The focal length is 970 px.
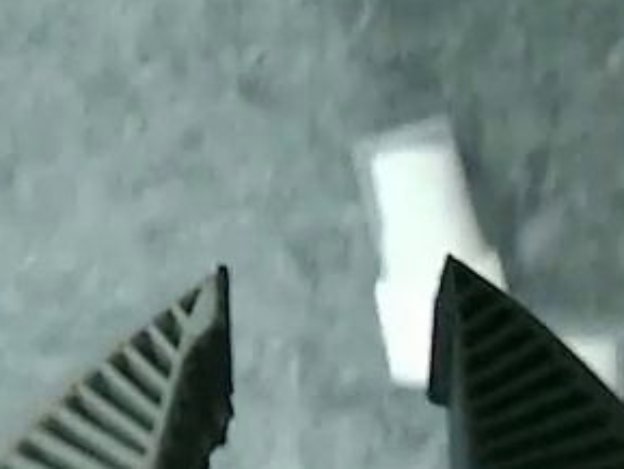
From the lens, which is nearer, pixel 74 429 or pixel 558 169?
pixel 74 429

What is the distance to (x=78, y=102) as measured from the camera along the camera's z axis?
7.69 inches

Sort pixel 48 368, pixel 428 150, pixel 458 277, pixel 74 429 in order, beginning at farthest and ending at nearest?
pixel 48 368
pixel 428 150
pixel 458 277
pixel 74 429

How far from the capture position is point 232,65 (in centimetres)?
19.3

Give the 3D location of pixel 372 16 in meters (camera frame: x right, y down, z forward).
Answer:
(0.012, -0.043, 0.190)

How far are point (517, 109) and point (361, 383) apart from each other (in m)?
0.062

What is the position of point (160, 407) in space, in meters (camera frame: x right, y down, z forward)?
(-0.016, 0.019, 0.107)

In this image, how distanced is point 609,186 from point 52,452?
12.6 cm

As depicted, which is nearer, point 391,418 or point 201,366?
point 201,366

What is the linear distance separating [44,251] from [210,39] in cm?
5.4

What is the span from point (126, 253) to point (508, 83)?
0.272 feet

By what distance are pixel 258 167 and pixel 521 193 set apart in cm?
5.2

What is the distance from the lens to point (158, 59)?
7.63 inches

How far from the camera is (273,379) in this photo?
0.639 feet

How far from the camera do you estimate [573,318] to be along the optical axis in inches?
7.47

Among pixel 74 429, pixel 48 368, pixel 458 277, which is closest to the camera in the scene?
pixel 74 429

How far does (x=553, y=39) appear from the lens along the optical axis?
18.8 cm

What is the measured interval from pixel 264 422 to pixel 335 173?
0.051 meters

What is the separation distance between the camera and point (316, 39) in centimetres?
19.1

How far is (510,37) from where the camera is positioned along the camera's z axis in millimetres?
188

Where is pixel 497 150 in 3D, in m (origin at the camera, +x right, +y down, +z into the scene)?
(0.036, -0.017, 0.190)

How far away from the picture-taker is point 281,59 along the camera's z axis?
0.629 ft
